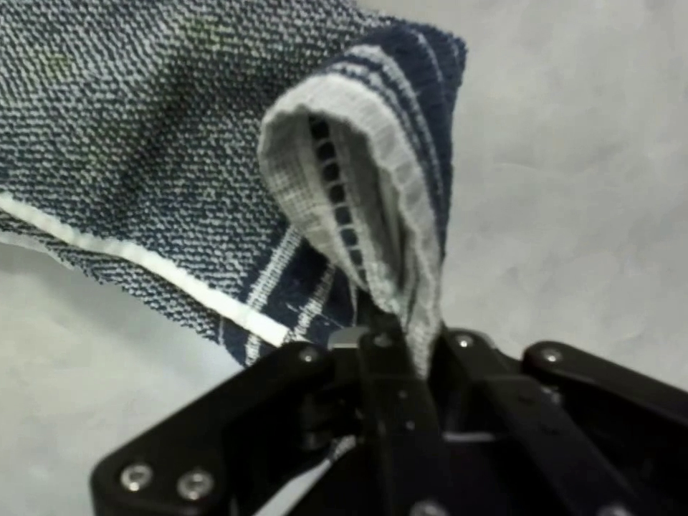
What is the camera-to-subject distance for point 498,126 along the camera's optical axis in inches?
12.77

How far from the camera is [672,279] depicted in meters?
0.393

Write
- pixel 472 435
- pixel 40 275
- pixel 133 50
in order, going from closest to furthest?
pixel 472 435
pixel 133 50
pixel 40 275

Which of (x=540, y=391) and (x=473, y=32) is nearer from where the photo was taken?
(x=540, y=391)

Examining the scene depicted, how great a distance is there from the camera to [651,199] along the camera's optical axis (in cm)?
36.9

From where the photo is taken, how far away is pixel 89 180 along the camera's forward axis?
0.199m

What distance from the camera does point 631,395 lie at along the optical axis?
0.111 meters

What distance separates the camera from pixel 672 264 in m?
0.389

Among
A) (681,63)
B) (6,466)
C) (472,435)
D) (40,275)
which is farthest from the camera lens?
(681,63)

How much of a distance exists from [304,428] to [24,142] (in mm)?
161

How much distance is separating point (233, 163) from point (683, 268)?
34.1 centimetres

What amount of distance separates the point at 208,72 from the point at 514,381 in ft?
0.503

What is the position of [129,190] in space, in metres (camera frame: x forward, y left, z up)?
(0.204, 0.086, 0.027)

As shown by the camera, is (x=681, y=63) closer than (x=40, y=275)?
No

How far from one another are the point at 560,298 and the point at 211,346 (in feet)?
0.775

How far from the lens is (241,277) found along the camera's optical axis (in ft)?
0.685

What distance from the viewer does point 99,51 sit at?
190 millimetres

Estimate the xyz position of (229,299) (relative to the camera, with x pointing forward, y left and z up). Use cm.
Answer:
(20.8, 4.6, -1.7)

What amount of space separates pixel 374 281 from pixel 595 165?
0.849ft

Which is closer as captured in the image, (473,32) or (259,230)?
(259,230)

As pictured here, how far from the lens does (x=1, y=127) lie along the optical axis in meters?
0.195

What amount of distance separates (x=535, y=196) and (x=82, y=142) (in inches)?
10.51

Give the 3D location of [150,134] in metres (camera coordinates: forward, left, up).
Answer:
(0.198, 0.075, 0.048)
